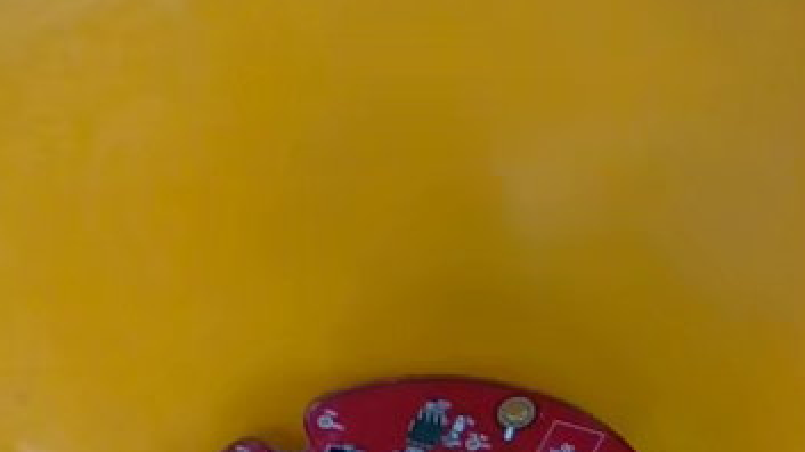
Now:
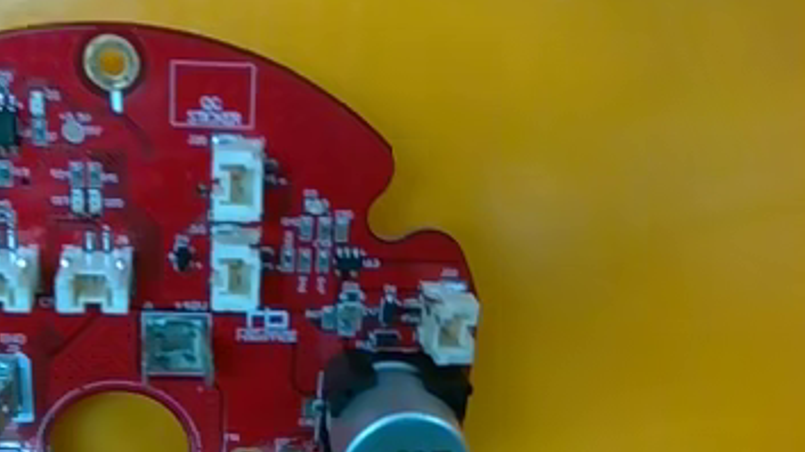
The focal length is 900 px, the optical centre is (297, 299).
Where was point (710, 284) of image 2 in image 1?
[709, 220]
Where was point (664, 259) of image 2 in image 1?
[678, 190]
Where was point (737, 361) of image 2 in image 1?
[716, 290]
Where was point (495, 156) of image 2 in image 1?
[563, 73]
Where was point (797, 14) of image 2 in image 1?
out of view
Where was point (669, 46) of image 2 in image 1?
[724, 13]
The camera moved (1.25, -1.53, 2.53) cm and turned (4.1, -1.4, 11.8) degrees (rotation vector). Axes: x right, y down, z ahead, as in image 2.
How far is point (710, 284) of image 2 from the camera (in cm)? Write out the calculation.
In image 1: (709, 220)
Lens distortion: small
Corrected for the turn = (709, 220) rotated by (-4.1, 1.4, -11.8) degrees = (714, 199)
Parallax in y = 199 - 284 = -85 px
Pixels from centre = 199 - 299 = -100 px
Depth = (focal length · move down - pixels from centre · move ahead) / parallax = (900 · (-1.53) - (-100) · 2.53) / (-85) = (-1377 - (-253)) / (-85) = -1124 / (-85) = 13.2 cm
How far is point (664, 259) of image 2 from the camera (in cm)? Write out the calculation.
In image 1: (678, 190)
Lens distortion: small
Corrected for the turn = (678, 190) rotated by (-4.1, 1.4, -11.8) degrees = (677, 176)
Parallax in y = 176 - 259 = -83 px
Pixels from centre = 176 - 299 = -123 px
Depth = (focal length · move down - pixels from centre · move ahead) / parallax = (900 · (-1.53) - (-123) · 2.53) / (-83) = (-1377 - (-311.19)) / (-83) = -1065.81 / (-83) = 12.8 cm
